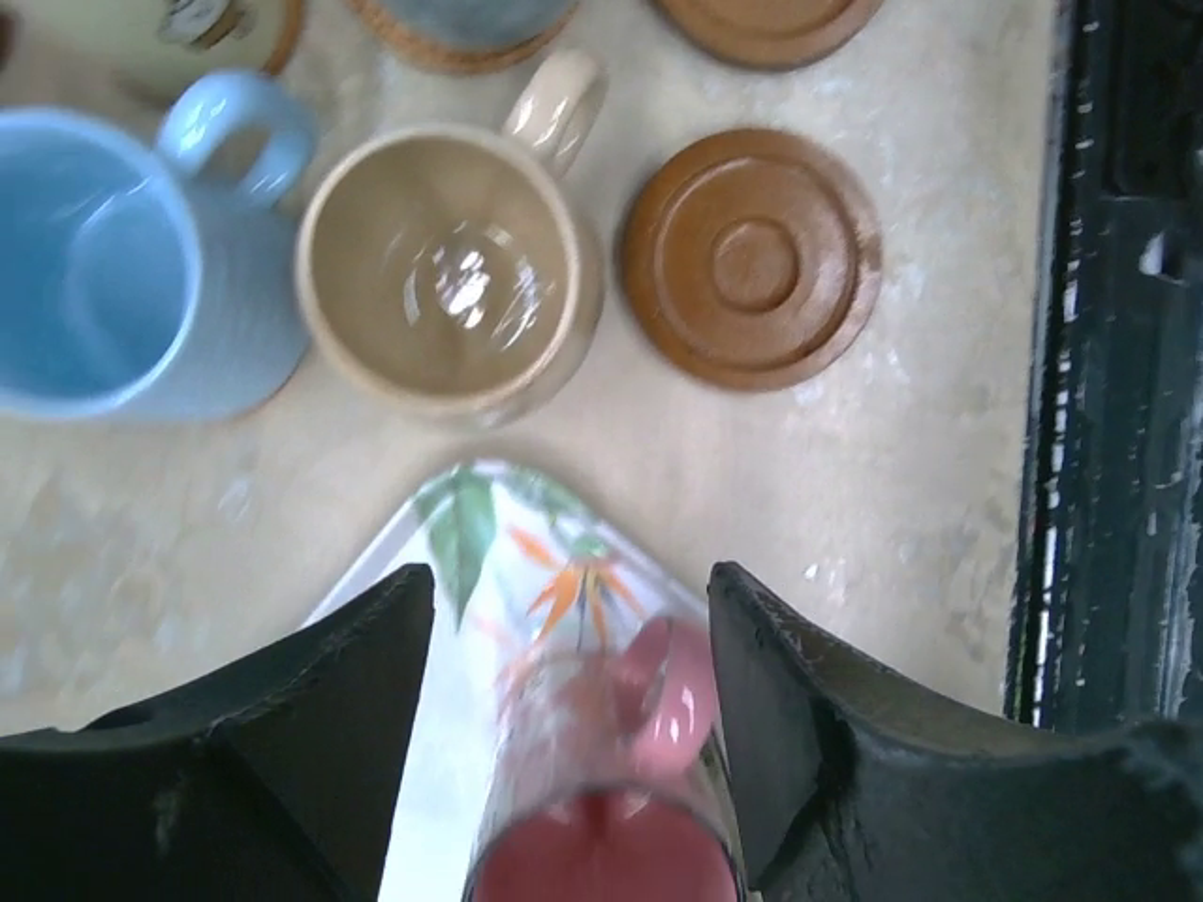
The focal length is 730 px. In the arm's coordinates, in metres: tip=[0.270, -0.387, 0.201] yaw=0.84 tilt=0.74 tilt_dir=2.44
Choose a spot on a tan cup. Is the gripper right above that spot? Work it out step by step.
Tan cup: pixel (453, 282)
Going straight down, the gripper lands at: (595, 476)
Gap right in the picture ~ -0.059 m
Gap up in the picture ~ 0.082 m
Picture right, in the arm's axes = (cos(yaw), sin(yaw)) = (cos(0.84), sin(0.84)) = (0.667, 0.745)
Picture up, in the arm's axes = (-sin(yaw), cos(yaw)) = (-0.745, 0.667)
Move = gap right * picture right + gap up * picture up = -0.059 * (0.667, 0.745) + 0.082 * (-0.745, 0.667) = (-0.100, 0.011) m
Goal = tip + move = (0.270, -0.387) + (-0.100, 0.011) = (0.170, -0.376) m
Distance to move = sqrt((-0.100)**2 + 0.011**2) = 0.101 m
Lined up (within 0.02 m)? 0.101 >= 0.02, so no
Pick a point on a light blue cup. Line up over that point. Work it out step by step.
Light blue cup: pixel (147, 301)
Going straight down, the gripper lands at: (595, 476)
Gap right in the picture ~ -0.183 m
Gap up in the picture ~ 0.074 m
Picture right, in the arm's axes = (cos(yaw), sin(yaw)) = (cos(0.84), sin(0.84)) = (0.667, 0.745)
Picture up, in the arm's axes = (-sin(yaw), cos(yaw)) = (-0.745, 0.667)
Move = gap right * picture right + gap up * picture up = -0.183 * (0.667, 0.745) + 0.074 * (-0.745, 0.667) = (-0.177, -0.087) m
Goal = tip + move = (0.270, -0.387) + (-0.177, -0.087) = (0.093, -0.474) m
Distance to move = sqrt((-0.177)**2 + (-0.087)**2) = 0.197 m
Lined up before the move (within 0.02 m)? 0.197 >= 0.02, so no
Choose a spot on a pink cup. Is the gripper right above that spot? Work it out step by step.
Pink cup: pixel (604, 808)
Going straight down, the gripper lands at: (595, 476)
Gap right in the picture ~ 0.005 m
Gap up in the picture ~ -0.149 m
Picture right, in the arm's axes = (cos(yaw), sin(yaw)) = (cos(0.84), sin(0.84)) = (0.667, 0.745)
Picture up, in the arm's axes = (-sin(yaw), cos(yaw)) = (-0.745, 0.667)
Move = gap right * picture right + gap up * picture up = 0.005 * (0.667, 0.745) + (-0.149) * (-0.745, 0.667) = (0.114, -0.096) m
Goal = tip + move = (0.270, -0.387) + (0.114, -0.096) = (0.384, -0.483) m
Distance to move = sqrt(0.114**2 + (-0.096)**2) = 0.149 m
Lined up (within 0.02 m)? 0.149 >= 0.02, so no
